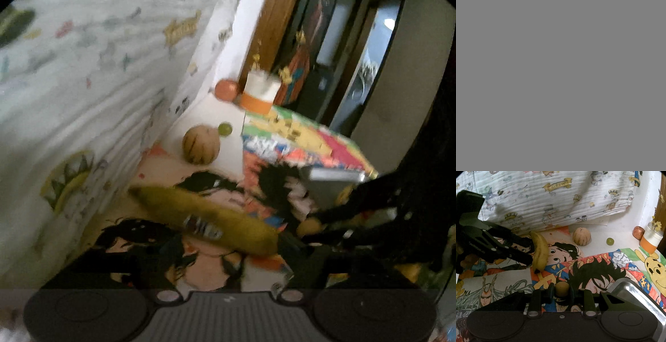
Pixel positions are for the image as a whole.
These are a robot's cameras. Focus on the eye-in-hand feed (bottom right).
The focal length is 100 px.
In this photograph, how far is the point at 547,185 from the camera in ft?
0.59

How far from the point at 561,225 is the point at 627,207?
0.27 meters

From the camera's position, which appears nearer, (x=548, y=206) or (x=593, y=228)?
(x=548, y=206)

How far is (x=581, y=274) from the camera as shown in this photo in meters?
0.20

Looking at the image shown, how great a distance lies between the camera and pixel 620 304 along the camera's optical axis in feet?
0.20

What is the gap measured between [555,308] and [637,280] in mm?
200

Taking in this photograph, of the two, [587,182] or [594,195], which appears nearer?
[587,182]

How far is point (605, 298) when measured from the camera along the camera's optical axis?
0.07 metres

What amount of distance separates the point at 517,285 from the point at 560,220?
0.678 ft

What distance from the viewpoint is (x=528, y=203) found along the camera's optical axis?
0.20 meters

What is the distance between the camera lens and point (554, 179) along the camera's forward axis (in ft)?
0.56

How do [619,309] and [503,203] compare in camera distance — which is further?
[503,203]

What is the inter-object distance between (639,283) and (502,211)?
1.273 feet

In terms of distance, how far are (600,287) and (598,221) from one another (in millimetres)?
247

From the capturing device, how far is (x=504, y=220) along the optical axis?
0.693ft

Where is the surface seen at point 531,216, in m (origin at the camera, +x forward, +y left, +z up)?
(0.228, 0.081, 0.119)

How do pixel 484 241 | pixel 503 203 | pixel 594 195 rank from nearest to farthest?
pixel 484 241
pixel 503 203
pixel 594 195

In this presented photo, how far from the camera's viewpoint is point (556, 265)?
21.7 cm

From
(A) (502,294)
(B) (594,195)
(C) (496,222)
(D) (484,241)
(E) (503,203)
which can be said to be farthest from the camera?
(B) (594,195)

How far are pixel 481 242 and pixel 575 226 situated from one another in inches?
10.77

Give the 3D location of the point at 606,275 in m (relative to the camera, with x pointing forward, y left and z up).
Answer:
(0.202, -0.098, -0.032)

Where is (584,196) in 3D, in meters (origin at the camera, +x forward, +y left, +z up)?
(0.230, -0.063, 0.183)

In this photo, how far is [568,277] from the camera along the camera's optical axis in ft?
0.64
